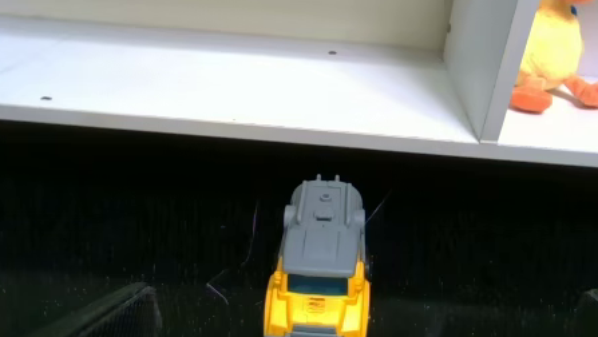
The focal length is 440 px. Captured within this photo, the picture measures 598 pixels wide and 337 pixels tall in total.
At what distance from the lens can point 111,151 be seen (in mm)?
445

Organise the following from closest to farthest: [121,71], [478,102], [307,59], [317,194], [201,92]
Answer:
[317,194] → [478,102] → [201,92] → [121,71] → [307,59]

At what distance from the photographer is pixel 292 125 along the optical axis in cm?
29.7

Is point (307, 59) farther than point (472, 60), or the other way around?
point (307, 59)

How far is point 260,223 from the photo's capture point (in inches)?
13.96

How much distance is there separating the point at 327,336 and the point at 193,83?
223 mm

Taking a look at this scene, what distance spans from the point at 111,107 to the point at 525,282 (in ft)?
1.051

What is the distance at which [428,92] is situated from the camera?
0.351 m

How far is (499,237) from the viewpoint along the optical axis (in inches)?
13.43

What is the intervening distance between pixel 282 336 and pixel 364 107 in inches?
6.85

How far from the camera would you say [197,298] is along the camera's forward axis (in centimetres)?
29.0

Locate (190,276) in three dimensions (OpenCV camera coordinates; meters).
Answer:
(-0.075, 0.075, 0.307)

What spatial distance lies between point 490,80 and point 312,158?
205mm

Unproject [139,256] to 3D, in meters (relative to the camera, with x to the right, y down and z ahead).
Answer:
(-0.115, 0.064, 0.325)

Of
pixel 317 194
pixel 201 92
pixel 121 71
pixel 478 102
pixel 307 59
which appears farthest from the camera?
pixel 307 59

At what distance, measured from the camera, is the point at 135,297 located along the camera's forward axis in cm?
9.7

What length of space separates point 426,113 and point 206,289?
201mm

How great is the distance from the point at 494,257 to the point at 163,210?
269mm

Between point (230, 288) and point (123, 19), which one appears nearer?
point (230, 288)

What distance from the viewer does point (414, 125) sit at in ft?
0.990

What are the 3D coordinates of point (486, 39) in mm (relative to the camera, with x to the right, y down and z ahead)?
(129, -89, 290)

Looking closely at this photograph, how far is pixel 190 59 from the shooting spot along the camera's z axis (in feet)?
1.299

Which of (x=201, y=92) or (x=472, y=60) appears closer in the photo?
(x=472, y=60)
